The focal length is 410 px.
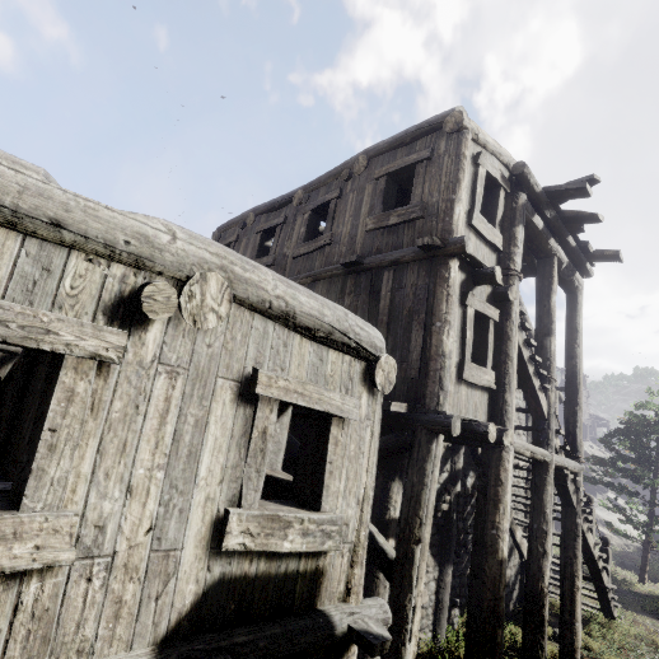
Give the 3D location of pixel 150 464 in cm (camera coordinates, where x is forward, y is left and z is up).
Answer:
(271, 123, -93)

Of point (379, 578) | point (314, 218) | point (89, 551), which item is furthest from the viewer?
point (314, 218)

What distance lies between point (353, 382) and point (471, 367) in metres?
3.38

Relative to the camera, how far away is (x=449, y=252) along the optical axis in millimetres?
6744

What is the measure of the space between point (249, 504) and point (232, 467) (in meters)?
0.35

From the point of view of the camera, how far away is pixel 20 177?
2.32 m

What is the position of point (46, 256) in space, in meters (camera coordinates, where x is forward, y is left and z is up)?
(2.42, 1.70, 0.44)

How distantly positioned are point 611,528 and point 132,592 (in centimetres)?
2236

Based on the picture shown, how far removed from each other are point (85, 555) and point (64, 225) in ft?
6.60

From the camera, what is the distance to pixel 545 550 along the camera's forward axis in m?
8.32

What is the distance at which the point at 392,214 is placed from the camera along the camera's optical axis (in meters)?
7.97

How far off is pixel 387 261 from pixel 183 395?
17.8ft

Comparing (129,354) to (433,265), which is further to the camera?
(433,265)

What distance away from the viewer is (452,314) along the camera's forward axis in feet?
21.6

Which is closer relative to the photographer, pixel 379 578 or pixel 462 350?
pixel 462 350

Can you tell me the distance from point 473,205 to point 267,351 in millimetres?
5804

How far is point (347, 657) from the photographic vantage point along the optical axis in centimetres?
385

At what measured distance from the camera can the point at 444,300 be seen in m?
6.60

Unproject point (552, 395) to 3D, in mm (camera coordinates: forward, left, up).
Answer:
(9324, -5053, -1500)

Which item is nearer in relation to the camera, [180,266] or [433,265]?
[180,266]

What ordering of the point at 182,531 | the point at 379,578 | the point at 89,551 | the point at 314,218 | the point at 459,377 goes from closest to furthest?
the point at 89,551 → the point at 182,531 → the point at 459,377 → the point at 379,578 → the point at 314,218

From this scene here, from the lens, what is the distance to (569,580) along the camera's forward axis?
9693mm

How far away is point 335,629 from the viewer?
143 inches
